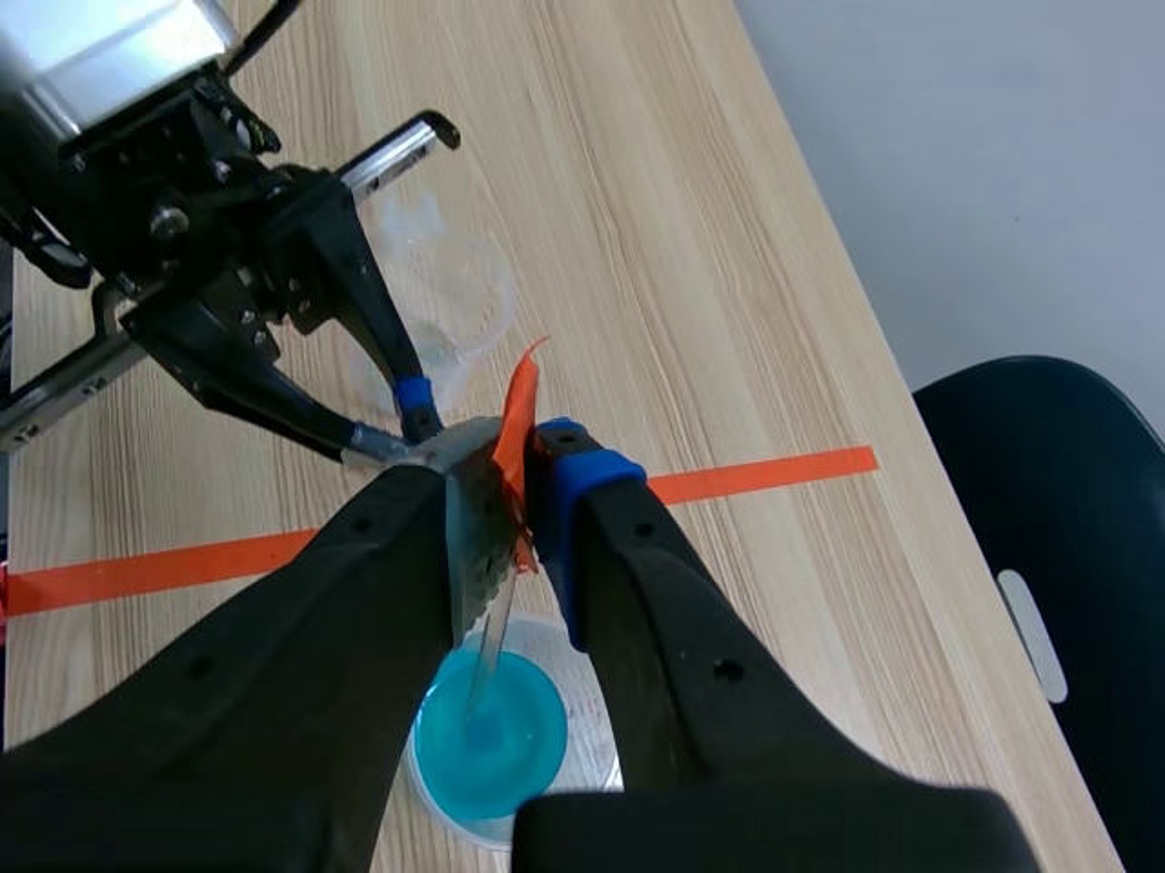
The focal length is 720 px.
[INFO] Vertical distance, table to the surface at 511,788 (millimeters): 18
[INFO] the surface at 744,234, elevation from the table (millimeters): 0
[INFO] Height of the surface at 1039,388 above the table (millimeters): 41
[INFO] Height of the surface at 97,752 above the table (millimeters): 339
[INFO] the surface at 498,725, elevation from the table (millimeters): 16
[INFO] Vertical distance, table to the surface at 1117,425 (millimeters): 65
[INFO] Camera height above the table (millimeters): 406
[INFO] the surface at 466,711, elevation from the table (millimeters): 17
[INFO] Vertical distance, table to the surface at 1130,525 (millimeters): 48
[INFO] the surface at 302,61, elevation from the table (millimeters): 0
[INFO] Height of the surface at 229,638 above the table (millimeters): 331
